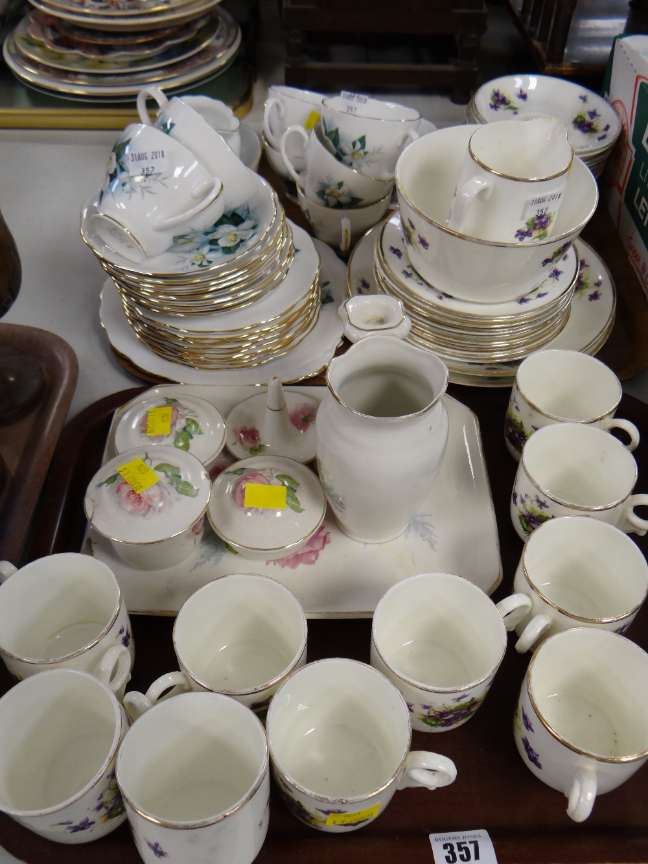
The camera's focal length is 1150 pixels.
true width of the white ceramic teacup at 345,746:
0.088 meters.
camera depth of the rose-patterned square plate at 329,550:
0.735 meters.
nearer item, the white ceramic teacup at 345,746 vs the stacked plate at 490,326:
The white ceramic teacup.
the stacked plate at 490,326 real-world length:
0.187 meters.
